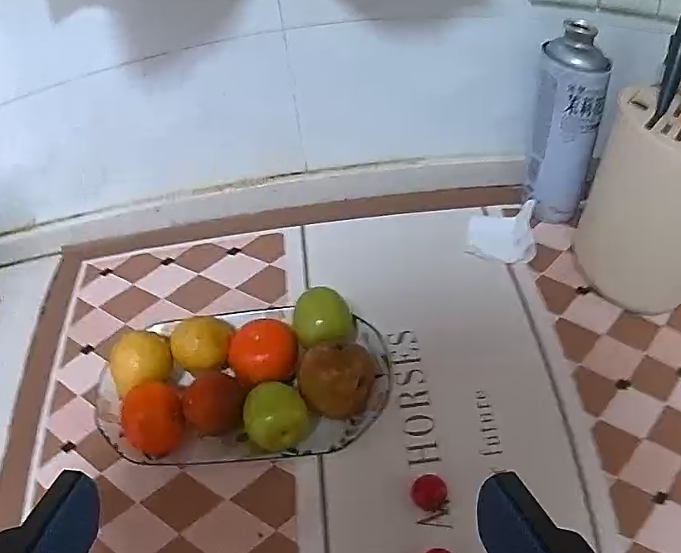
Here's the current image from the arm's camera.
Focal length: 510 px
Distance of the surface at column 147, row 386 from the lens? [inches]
roughly 16.2 inches
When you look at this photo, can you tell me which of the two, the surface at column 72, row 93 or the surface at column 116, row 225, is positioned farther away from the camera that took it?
the surface at column 116, row 225
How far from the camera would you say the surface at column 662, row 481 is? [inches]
roughly 14.7 inches
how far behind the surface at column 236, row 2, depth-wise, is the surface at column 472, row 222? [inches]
roughly 5.5 inches
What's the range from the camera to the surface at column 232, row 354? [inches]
roughly 17.5 inches
